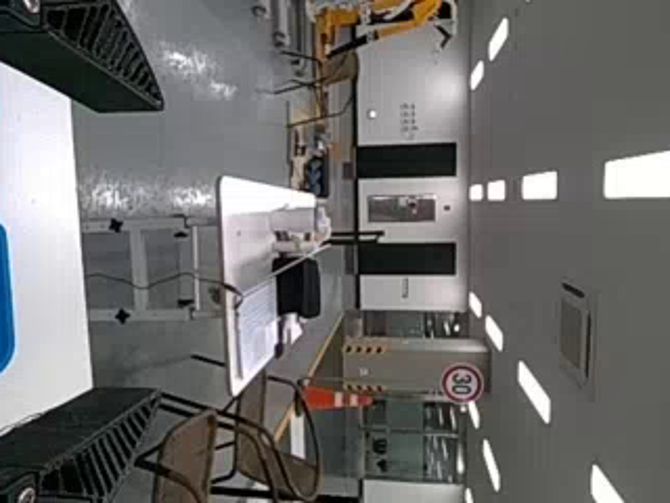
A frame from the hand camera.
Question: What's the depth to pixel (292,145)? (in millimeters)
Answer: 4718mm

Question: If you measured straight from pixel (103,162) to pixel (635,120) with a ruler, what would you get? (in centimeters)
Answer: 328.8cm

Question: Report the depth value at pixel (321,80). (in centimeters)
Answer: 427.2cm

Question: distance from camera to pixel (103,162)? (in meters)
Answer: 1.824m

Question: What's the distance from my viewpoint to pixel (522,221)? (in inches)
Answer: 232.9in

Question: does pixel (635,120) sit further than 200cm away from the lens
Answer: yes

